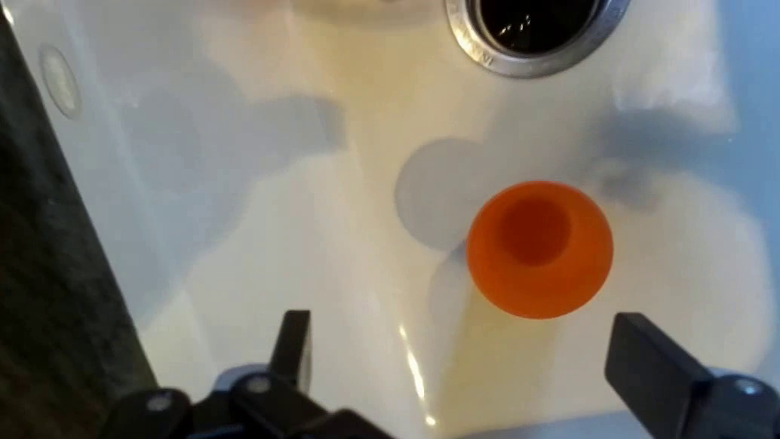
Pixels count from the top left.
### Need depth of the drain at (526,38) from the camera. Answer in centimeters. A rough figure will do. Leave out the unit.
37

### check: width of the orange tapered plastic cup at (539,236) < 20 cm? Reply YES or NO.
YES

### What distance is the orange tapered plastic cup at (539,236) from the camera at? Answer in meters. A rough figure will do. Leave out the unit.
0.35

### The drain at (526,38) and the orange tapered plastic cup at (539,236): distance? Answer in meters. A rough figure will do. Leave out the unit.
0.13

